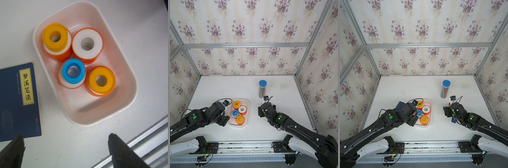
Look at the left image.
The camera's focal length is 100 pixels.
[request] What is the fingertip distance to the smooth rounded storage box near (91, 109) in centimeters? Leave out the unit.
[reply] 17.6
